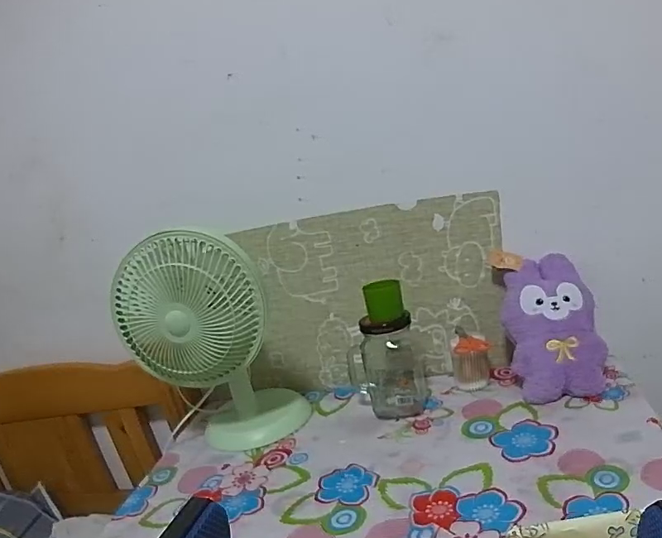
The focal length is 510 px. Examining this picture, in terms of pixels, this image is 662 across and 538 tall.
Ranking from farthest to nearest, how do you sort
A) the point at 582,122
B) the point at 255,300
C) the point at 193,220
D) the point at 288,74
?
1. the point at 193,220
2. the point at 288,74
3. the point at 582,122
4. the point at 255,300

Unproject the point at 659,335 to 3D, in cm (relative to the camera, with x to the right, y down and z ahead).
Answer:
(53.7, 9.4, 71.2)

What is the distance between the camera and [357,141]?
761mm

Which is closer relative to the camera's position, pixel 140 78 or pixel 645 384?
pixel 645 384

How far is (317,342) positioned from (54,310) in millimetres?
558

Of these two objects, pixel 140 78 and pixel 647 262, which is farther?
pixel 140 78

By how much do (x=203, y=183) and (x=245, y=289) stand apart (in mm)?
281

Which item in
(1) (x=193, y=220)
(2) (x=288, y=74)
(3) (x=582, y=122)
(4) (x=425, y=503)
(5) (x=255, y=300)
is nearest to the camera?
(4) (x=425, y=503)

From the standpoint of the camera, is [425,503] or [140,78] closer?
[425,503]

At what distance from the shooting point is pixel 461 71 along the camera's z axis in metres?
0.71

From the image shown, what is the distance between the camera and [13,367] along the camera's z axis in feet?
3.24

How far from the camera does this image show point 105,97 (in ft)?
2.71

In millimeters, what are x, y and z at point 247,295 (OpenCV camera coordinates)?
(-104, 30, 623)

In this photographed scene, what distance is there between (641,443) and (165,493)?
0.60 metres

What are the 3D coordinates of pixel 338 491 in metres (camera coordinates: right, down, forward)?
(0.002, 0.248, 0.537)

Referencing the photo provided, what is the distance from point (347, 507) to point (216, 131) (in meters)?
0.60

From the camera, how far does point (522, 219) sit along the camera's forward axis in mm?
731

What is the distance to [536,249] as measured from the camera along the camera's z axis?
28.95 inches

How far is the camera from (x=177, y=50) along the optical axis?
0.79 metres

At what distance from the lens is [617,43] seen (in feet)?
2.12

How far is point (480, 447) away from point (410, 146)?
443 millimetres

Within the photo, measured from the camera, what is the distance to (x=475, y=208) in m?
0.74

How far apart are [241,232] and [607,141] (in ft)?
1.94
